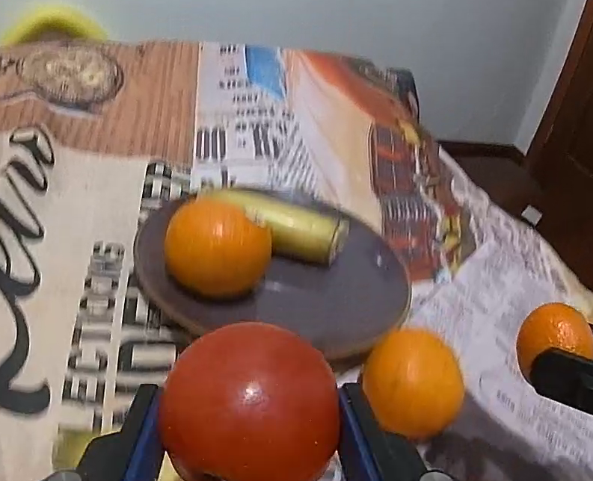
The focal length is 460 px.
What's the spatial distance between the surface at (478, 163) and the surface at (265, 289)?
It's about 2001 mm.
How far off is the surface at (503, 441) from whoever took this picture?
253 mm.
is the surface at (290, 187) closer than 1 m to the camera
Yes.
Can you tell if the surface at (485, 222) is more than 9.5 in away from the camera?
Yes.
